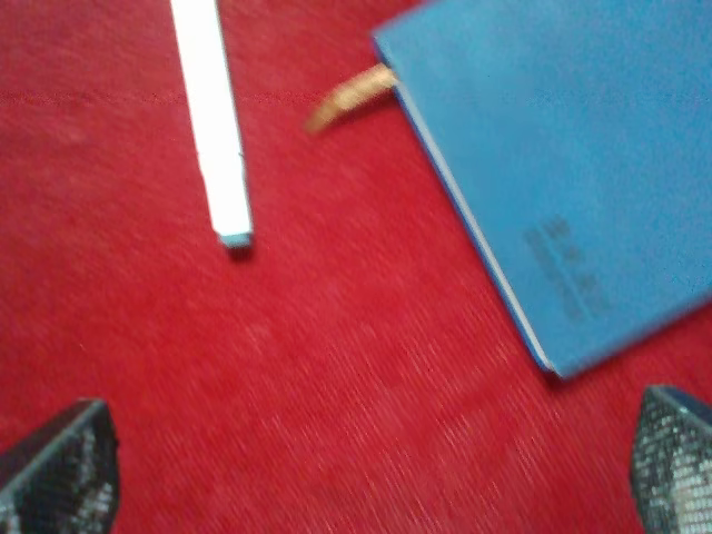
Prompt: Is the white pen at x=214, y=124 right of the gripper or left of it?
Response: left

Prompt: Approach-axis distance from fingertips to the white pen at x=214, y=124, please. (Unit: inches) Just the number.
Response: 7.1

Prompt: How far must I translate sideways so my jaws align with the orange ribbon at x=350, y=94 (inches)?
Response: left 0.2

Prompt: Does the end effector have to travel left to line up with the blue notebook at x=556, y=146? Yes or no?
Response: No.

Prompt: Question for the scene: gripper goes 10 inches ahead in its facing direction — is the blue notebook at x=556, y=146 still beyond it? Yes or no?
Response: No.

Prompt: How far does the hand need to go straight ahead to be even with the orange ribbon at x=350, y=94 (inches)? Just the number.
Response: 7.5

